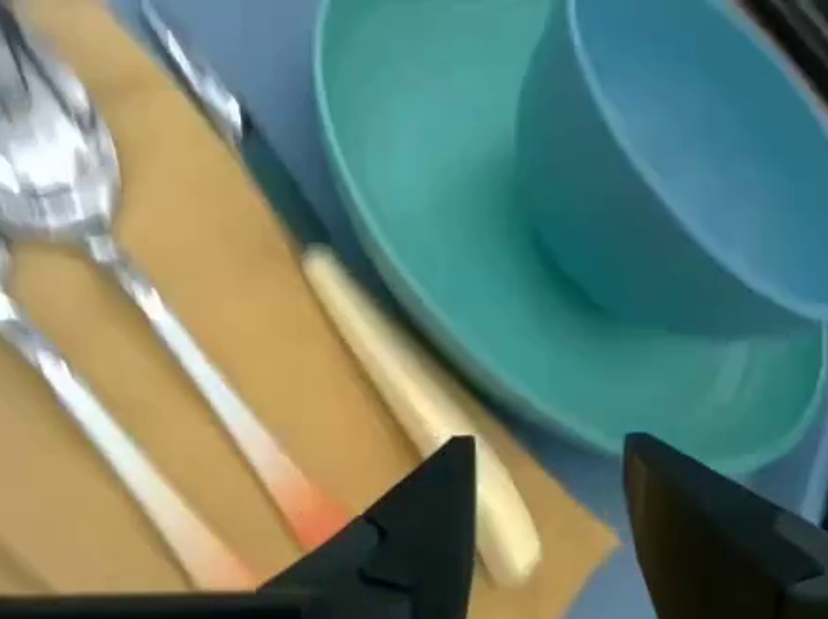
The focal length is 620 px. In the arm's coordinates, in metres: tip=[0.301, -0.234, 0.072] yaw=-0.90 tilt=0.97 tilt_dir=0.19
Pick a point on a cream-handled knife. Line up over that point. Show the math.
Cream-handled knife: pixel (410, 400)
Going straight down, the gripper lands at: (380, 518)
Offset right in the image ≈ 0.003 m
Offset up in the image ≈ 0.032 m
Image right, in the arm's axes = (cos(yaw), sin(yaw)) = (cos(-0.90), sin(-0.90)) = (0.622, -0.783)
Image up, in the arm's axes = (-sin(yaw), cos(yaw)) = (0.783, 0.622)
Move = offset right × image right + offset up × image up = 0.003 × (0.622, -0.783) + 0.032 × (0.783, 0.622) = (0.027, 0.018) m
Goal = tip + move = (0.301, -0.234) + (0.027, 0.018) = (0.328, -0.216) m
Distance to move = √(0.027² + 0.018²) = 0.032 m
Already lined up (within 0.02 m)? 0.032 ≥ 0.02, so no
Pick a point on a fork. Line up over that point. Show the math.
Fork: pixel (2, 317)
Going straight down, the gripper lands at: (380, 518)
Offset right in the image ≈ -0.091 m
Offset up in the image ≈ 0.033 m
Image right, in the arm's axes = (cos(yaw), sin(yaw)) = (cos(-0.90), sin(-0.90)) = (0.622, -0.783)
Image up, in the arm's axes = (-sin(yaw), cos(yaw)) = (0.783, 0.622)
Move = offset right × image right + offset up × image up = -0.091 × (0.622, -0.783) + 0.033 × (0.783, 0.622) = (-0.031, 0.092) m
Goal = tip + move = (0.301, -0.234) + (-0.031, 0.092) = (0.270, -0.142) m
Distance to move = √((-0.031)² + 0.092²) = 0.097 m
Already lined up (within 0.02 m)? 0.097 ≥ 0.02, so no
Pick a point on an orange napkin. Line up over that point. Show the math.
Orange napkin: pixel (163, 248)
Going straight down, the gripper lands at: (380, 518)
Offset right in the image ≈ -0.066 m
Offset up in the image ≈ 0.064 m
Image right, in the arm's axes = (cos(yaw), sin(yaw)) = (cos(-0.90), sin(-0.90)) = (0.622, -0.783)
Image up, in the arm's axes = (-sin(yaw), cos(yaw)) = (0.783, 0.622)
Move = offset right × image right + offset up × image up = -0.066 × (0.622, -0.783) + 0.064 × (0.783, 0.622) = (0.009, 0.091) m
Goal = tip + move = (0.301, -0.234) + (0.009, 0.091) = (0.310, -0.143) m
Distance to move = √(0.009² + 0.091²) = 0.091 m
Already lined up (within 0.02 m)? 0.091 ≥ 0.02, so no
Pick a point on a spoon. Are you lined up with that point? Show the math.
Spoon: pixel (57, 173)
Going straight down, the gripper lands at: (380, 518)
Offset right in the image ≈ -0.092 m
Offset up in the image ≈ 0.073 m
Image right, in the arm's axes = (cos(yaw), sin(yaw)) = (cos(-0.90), sin(-0.90)) = (0.622, -0.783)
Image up, in the arm's axes = (-sin(yaw), cos(yaw)) = (0.783, 0.622)
Move = offset right × image right + offset up × image up = -0.092 × (0.622, -0.783) + 0.073 × (0.783, 0.622) = (0.000, 0.117) m
Goal = tip + move = (0.301, -0.234) + (0.000, 0.117) = (0.301, -0.117) m
Distance to move = √(0.000² + 0.117²) = 0.117 m
Lined up (within 0.02 m)? 0.117 ≥ 0.02, so no
